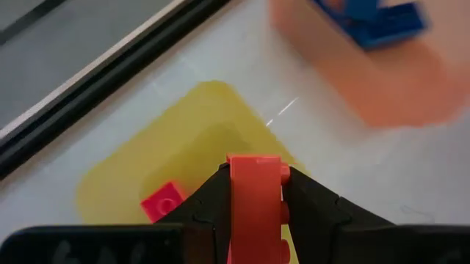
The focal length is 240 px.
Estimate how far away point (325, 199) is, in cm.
7.2
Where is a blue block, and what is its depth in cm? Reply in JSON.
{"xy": [368, 11], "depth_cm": 21.6}
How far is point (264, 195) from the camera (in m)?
0.089
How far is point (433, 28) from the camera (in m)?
0.249
